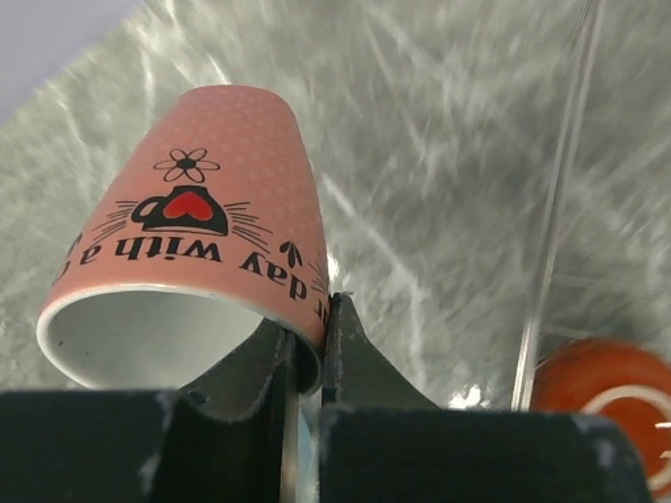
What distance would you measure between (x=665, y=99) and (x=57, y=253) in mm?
410

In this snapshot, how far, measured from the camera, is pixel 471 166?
322 millimetres

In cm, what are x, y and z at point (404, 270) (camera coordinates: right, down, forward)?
(4.4, 1.2, 33.3)

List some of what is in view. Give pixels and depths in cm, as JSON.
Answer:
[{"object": "small pinkish-orange cup", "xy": [218, 240], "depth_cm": 11.2}]

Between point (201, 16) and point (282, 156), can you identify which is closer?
point (282, 156)

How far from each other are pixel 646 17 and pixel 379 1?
16.1cm

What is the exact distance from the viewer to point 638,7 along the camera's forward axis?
0.302m

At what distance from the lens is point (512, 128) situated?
1.040 feet

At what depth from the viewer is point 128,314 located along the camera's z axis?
0.146 m

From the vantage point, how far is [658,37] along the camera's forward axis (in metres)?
0.302

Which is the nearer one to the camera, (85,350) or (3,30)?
(85,350)

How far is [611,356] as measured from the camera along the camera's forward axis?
0.822 feet

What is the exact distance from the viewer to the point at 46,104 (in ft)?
1.172

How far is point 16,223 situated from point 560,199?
1.218ft

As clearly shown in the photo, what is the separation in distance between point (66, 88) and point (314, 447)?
15.07 inches

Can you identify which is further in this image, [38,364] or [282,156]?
[38,364]

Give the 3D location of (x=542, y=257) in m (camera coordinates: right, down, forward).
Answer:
(0.130, 0.004, 0.321)

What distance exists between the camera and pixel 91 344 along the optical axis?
0.448 ft
